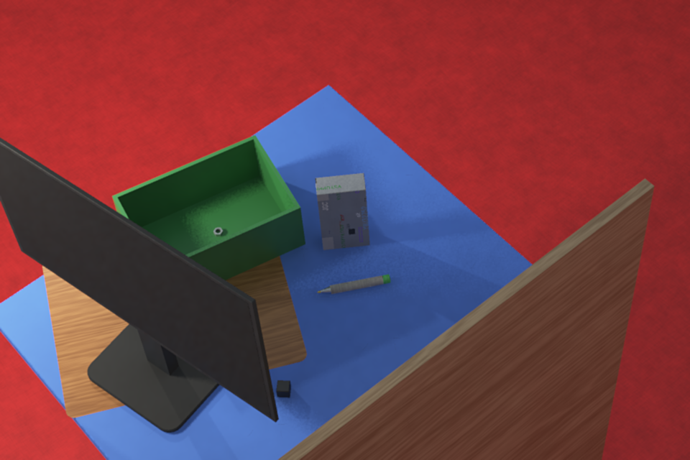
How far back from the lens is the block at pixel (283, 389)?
approx. 2.63 meters

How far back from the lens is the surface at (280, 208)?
approx. 2.87 meters

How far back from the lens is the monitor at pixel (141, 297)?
approx. 2.43 meters

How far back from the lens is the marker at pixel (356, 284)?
approx. 2.75 meters

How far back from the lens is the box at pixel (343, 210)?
approx. 2.72 meters

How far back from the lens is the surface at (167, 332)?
approx. 2.48 meters

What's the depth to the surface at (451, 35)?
approx. 4.21 meters

